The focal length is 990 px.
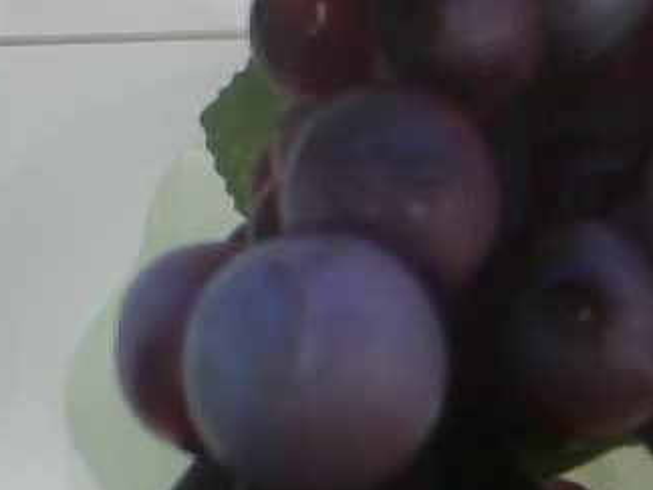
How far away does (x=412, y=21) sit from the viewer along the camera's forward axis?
0.098 m

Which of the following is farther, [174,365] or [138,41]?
[138,41]

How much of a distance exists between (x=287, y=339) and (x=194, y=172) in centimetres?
24.0

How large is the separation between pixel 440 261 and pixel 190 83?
300mm

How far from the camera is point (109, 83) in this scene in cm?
36.8

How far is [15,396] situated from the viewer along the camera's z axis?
0.327m

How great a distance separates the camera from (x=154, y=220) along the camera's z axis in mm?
303

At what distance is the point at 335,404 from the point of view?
72 mm

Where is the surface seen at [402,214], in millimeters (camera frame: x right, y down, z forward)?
(6, -3, 82)

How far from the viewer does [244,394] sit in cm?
7.2

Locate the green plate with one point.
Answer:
(105,404)

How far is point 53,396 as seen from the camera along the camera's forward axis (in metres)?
0.328

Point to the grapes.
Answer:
(535, 202)

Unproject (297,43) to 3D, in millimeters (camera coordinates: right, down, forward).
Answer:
(-3, -22, 109)

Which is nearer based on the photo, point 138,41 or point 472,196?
point 472,196

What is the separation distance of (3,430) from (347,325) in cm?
27.6

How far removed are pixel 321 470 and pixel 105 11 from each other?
13.12 inches

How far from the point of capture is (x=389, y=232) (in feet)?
0.270
